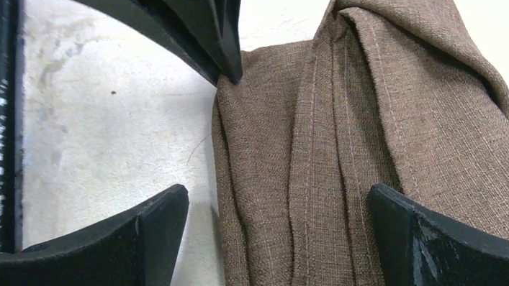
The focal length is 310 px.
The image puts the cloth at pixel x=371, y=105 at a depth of 6.5 inches.
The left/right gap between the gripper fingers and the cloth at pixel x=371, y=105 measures 1.9 inches to the right.
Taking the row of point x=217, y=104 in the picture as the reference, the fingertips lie below it.
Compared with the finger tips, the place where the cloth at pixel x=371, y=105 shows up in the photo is higher.
